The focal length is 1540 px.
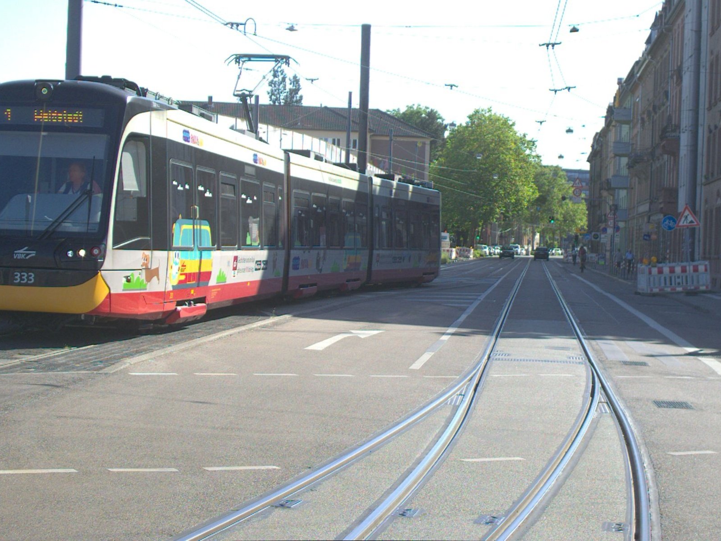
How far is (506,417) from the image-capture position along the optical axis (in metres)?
14.6

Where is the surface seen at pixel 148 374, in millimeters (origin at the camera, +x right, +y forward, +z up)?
(-2352, 17141, -1146)

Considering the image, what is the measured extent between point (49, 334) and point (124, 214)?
72.5 inches

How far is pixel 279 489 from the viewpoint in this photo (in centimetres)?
1009

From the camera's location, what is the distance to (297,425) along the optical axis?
531 inches

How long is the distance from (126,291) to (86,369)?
2.38 m

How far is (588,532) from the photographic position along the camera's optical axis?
897cm

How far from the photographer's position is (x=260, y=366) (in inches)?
742

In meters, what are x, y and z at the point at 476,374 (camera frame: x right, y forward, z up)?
(1.44, 19.27, -1.29)

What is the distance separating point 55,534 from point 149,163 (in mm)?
13124

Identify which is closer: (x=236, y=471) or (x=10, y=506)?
(x=10, y=506)

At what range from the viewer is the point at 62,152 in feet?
66.7

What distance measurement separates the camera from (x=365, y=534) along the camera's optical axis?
8.61 meters

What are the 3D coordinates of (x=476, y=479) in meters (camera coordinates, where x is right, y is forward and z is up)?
(0.81, 10.81, -1.45)

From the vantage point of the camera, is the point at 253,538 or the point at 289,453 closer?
the point at 253,538

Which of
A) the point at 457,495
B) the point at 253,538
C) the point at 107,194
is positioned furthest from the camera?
the point at 107,194

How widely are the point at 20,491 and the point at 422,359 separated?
12.1m

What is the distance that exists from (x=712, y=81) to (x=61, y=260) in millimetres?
56919

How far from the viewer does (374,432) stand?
13167 mm

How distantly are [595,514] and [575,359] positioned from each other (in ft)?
43.5

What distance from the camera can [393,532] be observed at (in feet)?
28.8

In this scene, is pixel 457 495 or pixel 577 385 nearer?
pixel 457 495

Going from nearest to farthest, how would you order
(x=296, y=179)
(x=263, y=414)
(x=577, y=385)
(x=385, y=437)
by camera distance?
(x=385, y=437)
(x=263, y=414)
(x=577, y=385)
(x=296, y=179)
